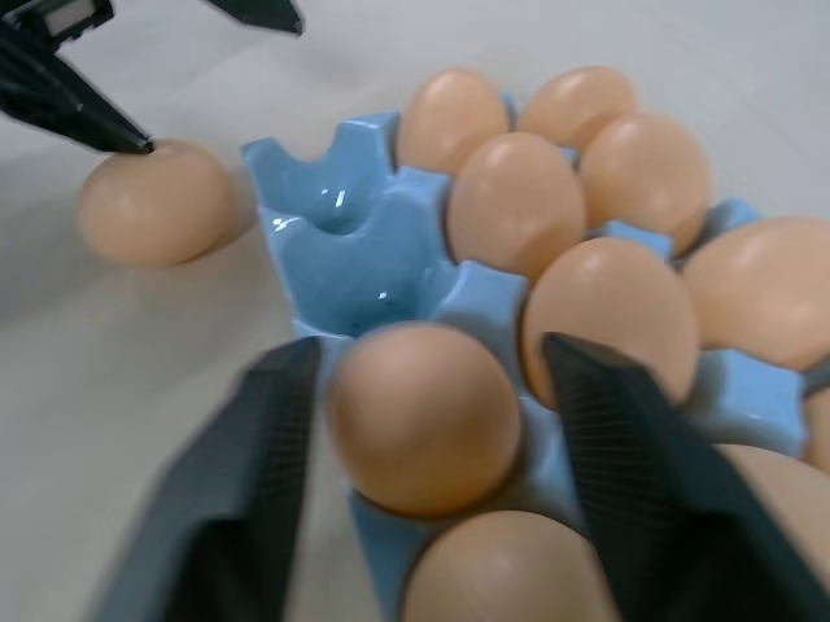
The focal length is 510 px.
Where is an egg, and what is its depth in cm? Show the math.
Pixel: (422, 401)
Edges: (409, 324), (441, 515)
Size in the image = sqrt((441 - 409)**2 + (515 - 324)**2) = 194 px
Real size ~ 3.8 cm
Distance = focal length * real size / size in the image = 510 * 3.8 / 194 = 10.0 cm
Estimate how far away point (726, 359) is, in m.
0.116
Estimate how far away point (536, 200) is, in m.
0.129
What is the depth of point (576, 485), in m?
0.089
